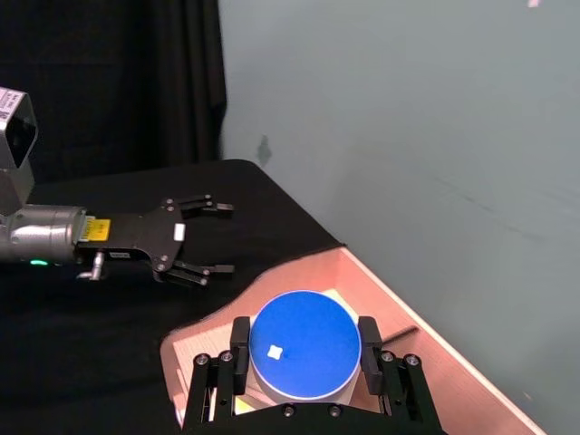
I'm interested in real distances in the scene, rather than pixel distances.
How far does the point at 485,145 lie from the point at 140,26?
2.613ft

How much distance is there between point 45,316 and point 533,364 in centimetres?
54.4

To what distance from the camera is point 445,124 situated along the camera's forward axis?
15.29 inches

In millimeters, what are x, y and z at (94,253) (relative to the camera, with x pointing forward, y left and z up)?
(341, 186, -34)

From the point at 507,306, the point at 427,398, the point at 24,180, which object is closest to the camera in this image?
the point at 427,398

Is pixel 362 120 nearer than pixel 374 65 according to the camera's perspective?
No

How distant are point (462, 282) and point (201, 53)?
77.5 centimetres

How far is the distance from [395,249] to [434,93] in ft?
0.693

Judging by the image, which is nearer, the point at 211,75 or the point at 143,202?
the point at 143,202

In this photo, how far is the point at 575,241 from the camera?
0.301 meters

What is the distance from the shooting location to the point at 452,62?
0.365 metres

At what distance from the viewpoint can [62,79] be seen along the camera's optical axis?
0.748 meters

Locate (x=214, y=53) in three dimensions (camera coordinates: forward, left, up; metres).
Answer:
(0.870, 0.180, 0.404)

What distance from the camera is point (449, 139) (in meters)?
0.387

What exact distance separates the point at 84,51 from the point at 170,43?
18.7cm

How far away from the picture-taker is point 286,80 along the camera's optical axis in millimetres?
653

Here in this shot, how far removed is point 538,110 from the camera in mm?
305

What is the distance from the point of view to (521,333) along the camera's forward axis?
0.361 metres

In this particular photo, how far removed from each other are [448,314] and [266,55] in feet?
1.853

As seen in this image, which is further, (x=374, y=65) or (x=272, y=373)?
(x=374, y=65)

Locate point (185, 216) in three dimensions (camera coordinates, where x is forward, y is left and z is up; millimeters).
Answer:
(388, 111, 2)

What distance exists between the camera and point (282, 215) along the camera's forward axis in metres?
0.661

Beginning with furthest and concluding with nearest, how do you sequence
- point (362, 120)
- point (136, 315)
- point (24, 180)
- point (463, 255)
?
point (362, 120)
point (136, 315)
point (463, 255)
point (24, 180)
